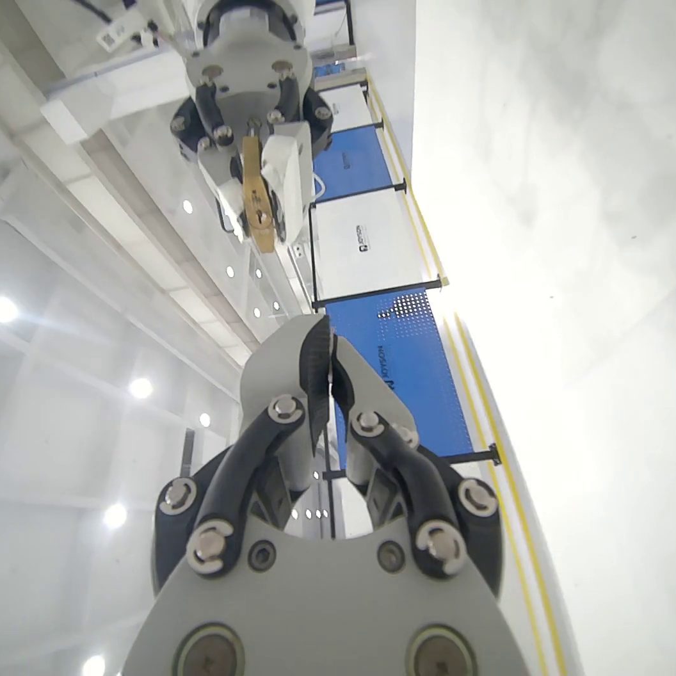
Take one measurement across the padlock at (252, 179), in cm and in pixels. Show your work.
Physical span: about 5.3 cm
Edge pixels: (245, 136), (265, 252)
Span in pixels = sqrt((265 - 245)^2 + (252 - 136)^2) = 118 px
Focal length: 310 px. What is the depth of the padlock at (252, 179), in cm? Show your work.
Distance = focal length * physical span / span in pixels = 310 * 5.3 / 118 = 13.9 cm
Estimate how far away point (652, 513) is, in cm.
18.3
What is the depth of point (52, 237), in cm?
291.0
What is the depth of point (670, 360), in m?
0.163
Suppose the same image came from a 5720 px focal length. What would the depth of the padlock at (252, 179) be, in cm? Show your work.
Distance = focal length * physical span / span in pixels = 5720 * 5.3 / 118 = 256.9 cm
